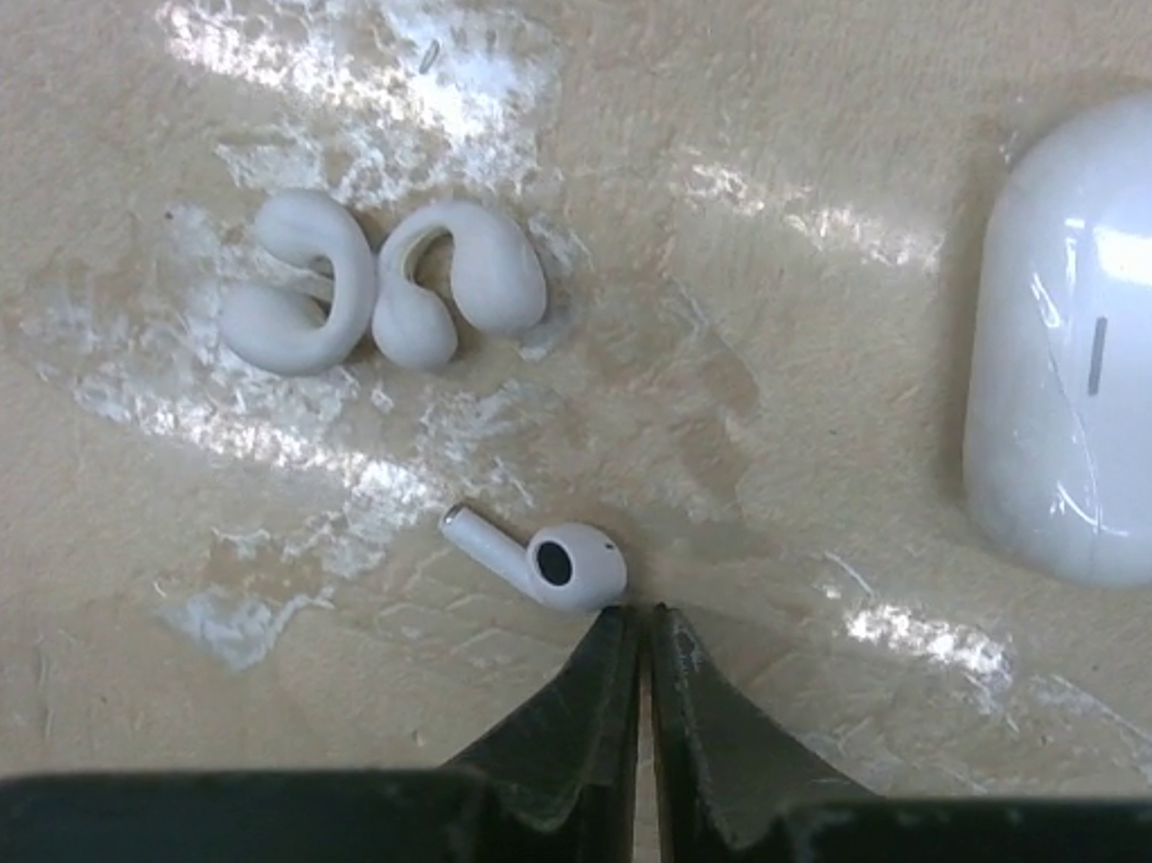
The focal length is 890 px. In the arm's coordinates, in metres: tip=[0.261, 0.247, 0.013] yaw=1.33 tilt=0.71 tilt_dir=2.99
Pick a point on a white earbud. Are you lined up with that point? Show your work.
White earbud: at (269, 327)
Where the gripper would land if lowered vertically: (644, 622)
Offset right in the image ≈ -0.054 m
Offset up in the image ≈ 0.049 m
Image right, in the arm's axes = (cos(yaw), sin(yaw)) = (cos(1.33), sin(1.33)) = (0.238, 0.971)
Image up, in the arm's axes = (-sin(yaw), cos(yaw)) = (-0.971, 0.238)
Move = offset right × image right + offset up × image up = -0.054 × (0.238, 0.971) + 0.049 × (-0.971, 0.238) = (-0.060, -0.041) m
Goal = tip + move = (0.261, 0.247) + (-0.060, -0.041) = (0.201, 0.206) m
Distance to move = √((-0.060)² + (-0.041)²) = 0.073 m
Lined up (within 0.02 m)? 0.073 ≥ 0.02, so no
